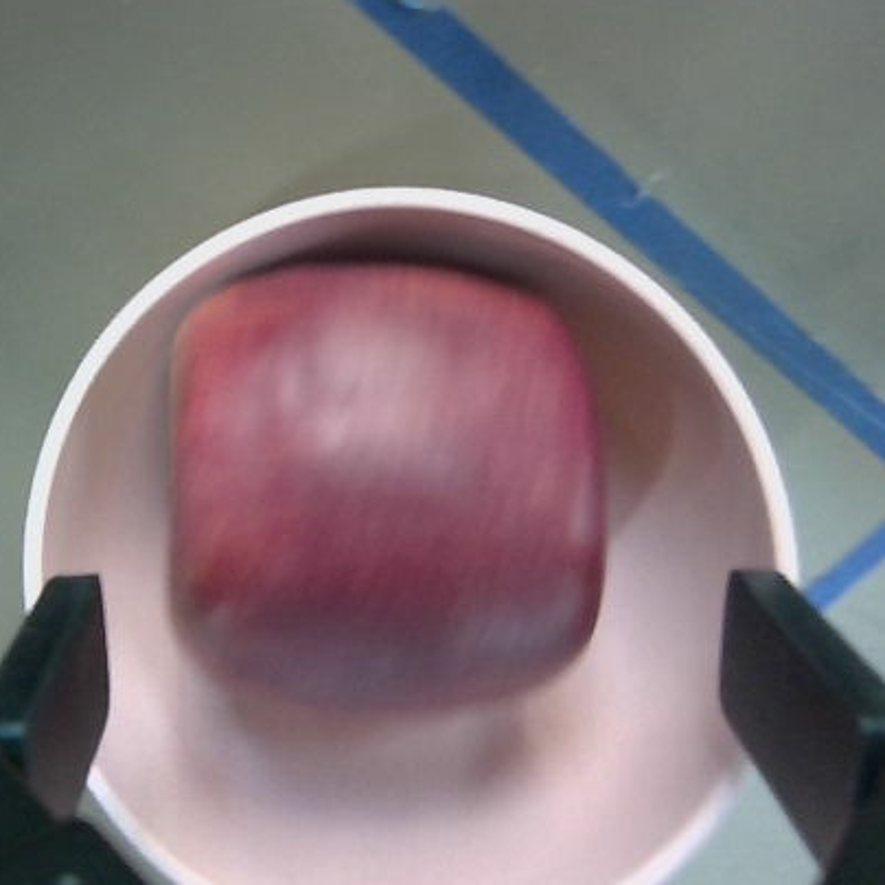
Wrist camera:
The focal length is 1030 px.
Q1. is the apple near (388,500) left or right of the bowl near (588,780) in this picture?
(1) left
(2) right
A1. (1)

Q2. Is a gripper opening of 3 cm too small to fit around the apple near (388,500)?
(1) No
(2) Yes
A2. (2)

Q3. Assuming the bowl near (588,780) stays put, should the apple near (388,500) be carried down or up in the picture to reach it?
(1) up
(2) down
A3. (2)

